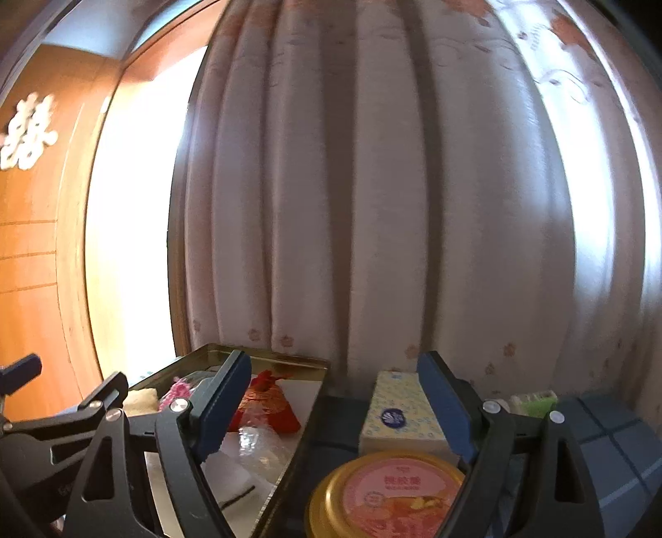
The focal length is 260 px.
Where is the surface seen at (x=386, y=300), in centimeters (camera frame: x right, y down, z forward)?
(5.9, 1.8, 28.1)

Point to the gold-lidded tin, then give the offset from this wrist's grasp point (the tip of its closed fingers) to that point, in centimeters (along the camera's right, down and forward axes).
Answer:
(384, 494), offset (3.0, 9.3, -1.5)

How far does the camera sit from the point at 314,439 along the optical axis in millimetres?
222

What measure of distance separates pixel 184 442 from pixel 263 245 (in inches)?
11.58

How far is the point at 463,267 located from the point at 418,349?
110mm

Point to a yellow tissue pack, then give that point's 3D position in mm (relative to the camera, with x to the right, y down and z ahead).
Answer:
(401, 414), at (60, 116, 201)

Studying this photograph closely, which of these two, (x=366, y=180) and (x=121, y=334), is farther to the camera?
(x=121, y=334)

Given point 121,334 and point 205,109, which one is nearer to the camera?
point 205,109

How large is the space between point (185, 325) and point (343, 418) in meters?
0.341

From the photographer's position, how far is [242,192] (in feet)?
0.970

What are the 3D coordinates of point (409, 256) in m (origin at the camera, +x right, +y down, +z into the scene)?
(0.081, -0.030, 0.263)

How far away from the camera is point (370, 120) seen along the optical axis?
0.797 ft

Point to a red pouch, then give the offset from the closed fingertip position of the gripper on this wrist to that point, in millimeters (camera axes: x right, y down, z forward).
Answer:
[265,403], offset (-70, 82, 99)

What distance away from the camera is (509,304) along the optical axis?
24.6cm

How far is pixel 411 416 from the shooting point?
19.6cm

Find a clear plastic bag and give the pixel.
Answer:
(258,445)

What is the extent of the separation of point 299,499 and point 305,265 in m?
0.238

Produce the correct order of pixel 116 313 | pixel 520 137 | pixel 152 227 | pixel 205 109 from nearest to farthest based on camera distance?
1. pixel 520 137
2. pixel 205 109
3. pixel 152 227
4. pixel 116 313

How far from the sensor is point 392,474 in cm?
13.2

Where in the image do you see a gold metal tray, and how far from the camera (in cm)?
(289, 364), 32.4 cm

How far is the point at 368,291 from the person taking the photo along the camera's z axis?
285mm

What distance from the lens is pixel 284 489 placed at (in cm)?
12.5
